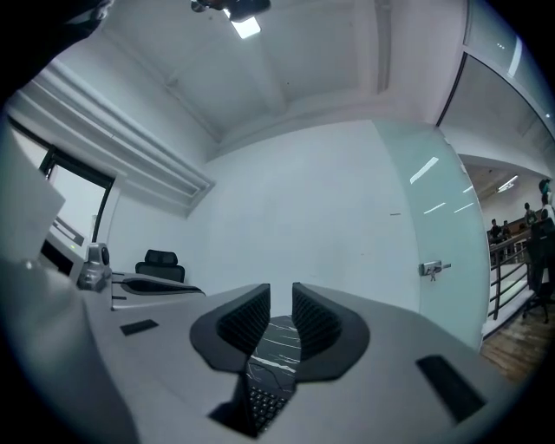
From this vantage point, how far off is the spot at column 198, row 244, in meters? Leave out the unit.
1.415
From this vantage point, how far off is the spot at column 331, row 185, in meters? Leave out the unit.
1.049
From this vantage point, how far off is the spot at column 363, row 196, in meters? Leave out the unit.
0.929
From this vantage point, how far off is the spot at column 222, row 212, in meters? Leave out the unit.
1.413
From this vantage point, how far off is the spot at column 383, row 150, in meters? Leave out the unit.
0.951
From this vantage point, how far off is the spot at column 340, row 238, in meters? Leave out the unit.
0.912
